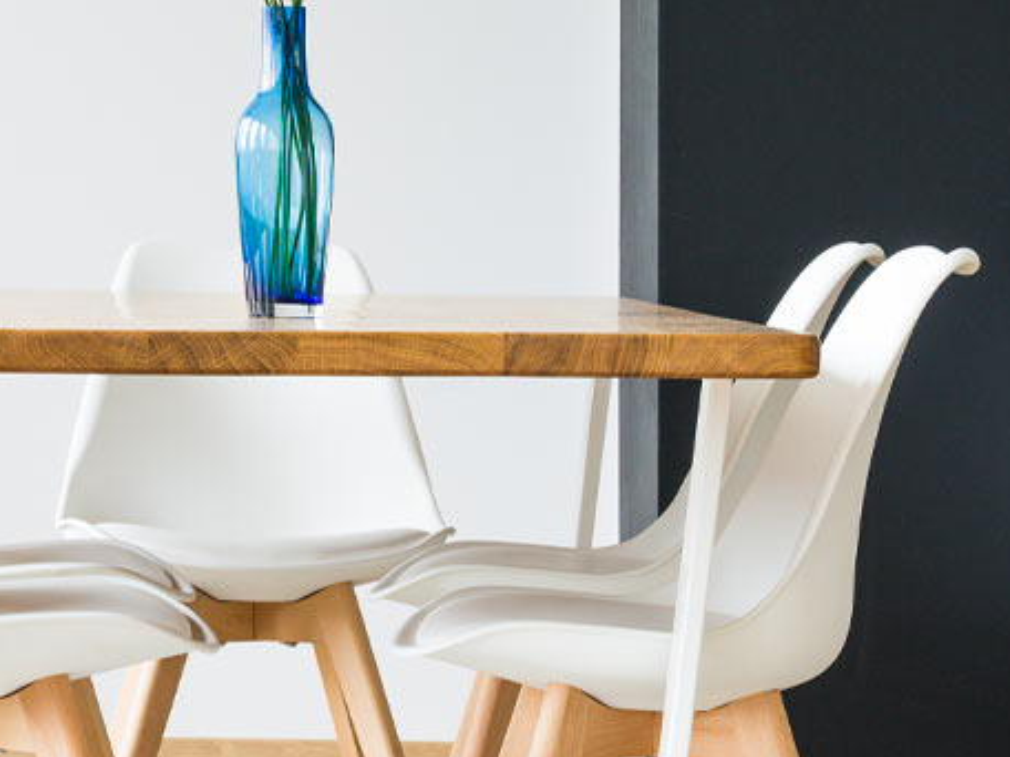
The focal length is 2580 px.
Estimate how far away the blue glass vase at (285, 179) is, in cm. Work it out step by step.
Edges: (284, 6), (284, 312)
Actual size ~ 31.6 cm
Size in pixels = 312 - 6 = 306 px
Depth = focal length * actual size / size in pixels = 2580 * 31.6 / 306 = 266.4 cm
